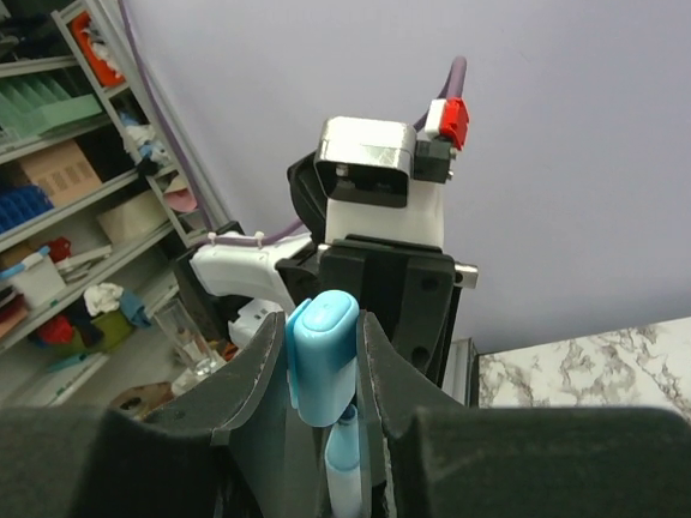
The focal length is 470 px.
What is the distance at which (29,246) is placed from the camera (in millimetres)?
2056

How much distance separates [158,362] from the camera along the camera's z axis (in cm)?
284.0

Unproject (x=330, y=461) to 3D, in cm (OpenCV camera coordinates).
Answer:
(-0.5, 7.3, 16.9)

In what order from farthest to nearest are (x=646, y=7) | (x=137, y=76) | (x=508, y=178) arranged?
(x=137, y=76), (x=508, y=178), (x=646, y=7)

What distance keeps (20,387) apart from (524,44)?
2293 millimetres

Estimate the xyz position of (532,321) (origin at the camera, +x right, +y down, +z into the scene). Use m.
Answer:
(0.287, 0.097, 0.723)

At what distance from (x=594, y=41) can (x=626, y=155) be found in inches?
5.64

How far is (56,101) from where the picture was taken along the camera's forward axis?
2.235 meters

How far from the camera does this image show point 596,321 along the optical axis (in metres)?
0.690

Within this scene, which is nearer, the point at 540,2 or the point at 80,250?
the point at 540,2

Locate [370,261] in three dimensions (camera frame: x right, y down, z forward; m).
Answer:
(0.012, 0.001, 0.225)

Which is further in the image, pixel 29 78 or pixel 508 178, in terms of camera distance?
pixel 29 78

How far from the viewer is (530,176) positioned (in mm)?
618

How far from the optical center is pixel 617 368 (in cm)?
59.0

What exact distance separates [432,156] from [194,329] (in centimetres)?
67.8

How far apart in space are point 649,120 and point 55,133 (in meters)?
2.389

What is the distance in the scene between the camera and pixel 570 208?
0.624 meters

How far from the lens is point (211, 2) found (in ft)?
1.986

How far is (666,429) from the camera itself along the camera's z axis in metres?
0.033

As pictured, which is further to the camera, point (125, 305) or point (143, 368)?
point (143, 368)

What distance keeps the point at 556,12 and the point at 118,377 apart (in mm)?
2723

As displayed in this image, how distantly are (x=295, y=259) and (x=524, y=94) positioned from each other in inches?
14.65

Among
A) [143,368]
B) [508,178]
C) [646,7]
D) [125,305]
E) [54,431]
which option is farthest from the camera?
[143,368]
